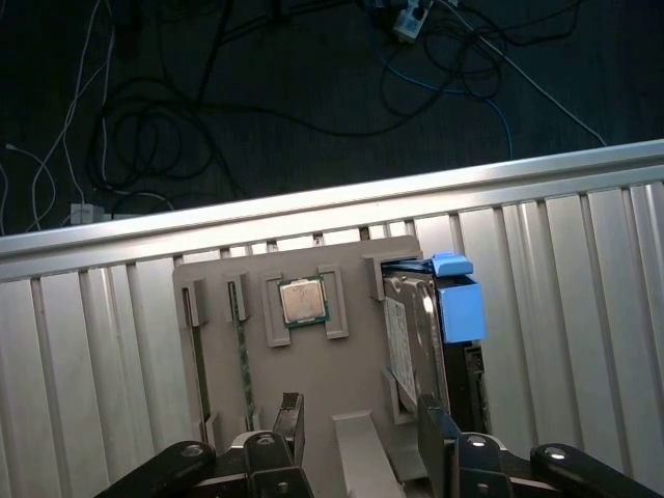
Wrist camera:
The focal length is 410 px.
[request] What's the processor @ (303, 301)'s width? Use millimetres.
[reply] 36
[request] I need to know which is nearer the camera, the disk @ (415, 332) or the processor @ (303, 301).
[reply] disk
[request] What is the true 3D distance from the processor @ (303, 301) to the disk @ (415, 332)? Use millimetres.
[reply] 123
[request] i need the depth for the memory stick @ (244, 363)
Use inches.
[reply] 12.6
